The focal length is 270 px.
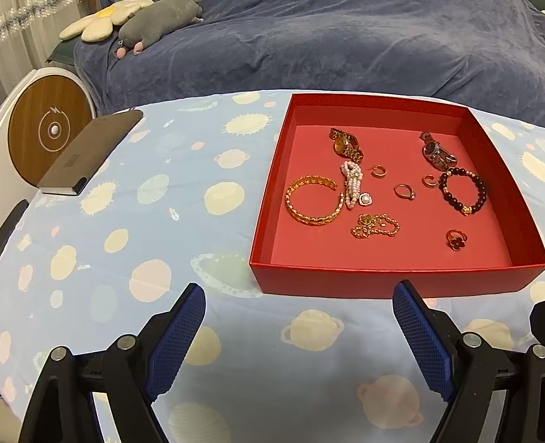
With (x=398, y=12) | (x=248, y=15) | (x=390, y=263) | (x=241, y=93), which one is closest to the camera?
(x=390, y=263)

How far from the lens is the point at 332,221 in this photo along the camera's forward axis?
244 mm

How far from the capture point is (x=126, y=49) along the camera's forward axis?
0.865 metres

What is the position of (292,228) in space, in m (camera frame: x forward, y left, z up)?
(0.245, -0.018, -0.007)

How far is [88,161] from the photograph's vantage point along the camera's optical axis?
35.7cm

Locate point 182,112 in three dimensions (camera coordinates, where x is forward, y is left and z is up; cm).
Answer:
(42.1, 16.0, 18.6)

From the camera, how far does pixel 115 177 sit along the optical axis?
341 millimetres

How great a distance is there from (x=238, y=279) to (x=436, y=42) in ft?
3.005

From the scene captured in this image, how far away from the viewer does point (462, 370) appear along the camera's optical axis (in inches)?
2.17

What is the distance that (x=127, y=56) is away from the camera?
0.853 metres

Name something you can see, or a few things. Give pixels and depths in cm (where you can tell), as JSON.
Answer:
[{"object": "desk", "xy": [80, 271], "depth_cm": 24.7}, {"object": "flower ring", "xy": [456, 239]}, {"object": "dark book", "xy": [89, 153], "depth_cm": 37.2}, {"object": "flower cushion", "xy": [98, 17]}, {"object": "gold bangle", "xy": [312, 201]}, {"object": "gold watch", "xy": [346, 143], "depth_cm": 29.6}]

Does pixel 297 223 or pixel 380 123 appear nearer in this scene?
pixel 297 223

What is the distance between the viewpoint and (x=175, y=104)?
1.478ft

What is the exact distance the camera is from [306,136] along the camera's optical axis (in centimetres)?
32.9

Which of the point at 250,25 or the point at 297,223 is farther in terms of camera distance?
the point at 250,25

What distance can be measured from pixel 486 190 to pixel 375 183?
13.8 centimetres

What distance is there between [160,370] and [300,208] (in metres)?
0.207

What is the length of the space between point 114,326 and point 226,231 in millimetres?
145
